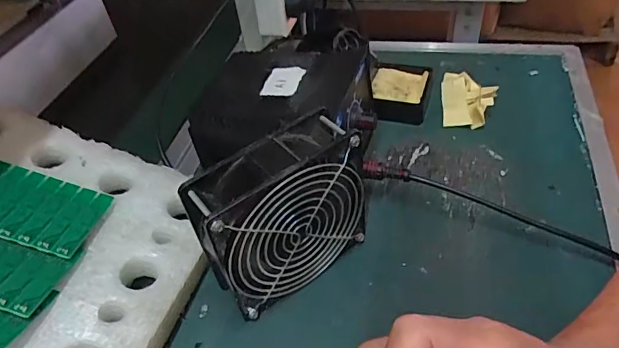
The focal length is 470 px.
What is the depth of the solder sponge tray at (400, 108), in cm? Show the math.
Edge pixels: (405, 64), (398, 122)
Physical size ~ 6.3 cm
Size in the image = sqrt((405 - 398)**2 + (122 - 64)**2) = 58 px
Depth = focal length * physical size / size in the image = 470 * 6.3 / 58 = 51.1 cm
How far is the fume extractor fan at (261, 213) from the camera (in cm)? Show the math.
Edge pixels: (190, 220), (368, 122)
Physical size ~ 14.5 cm
Size in the image = sqrt((368 - 190)**2 + (220 - 122)**2) = 203 px
Depth = focal length * physical size / size in the image = 470 * 14.5 / 203 = 33.6 cm
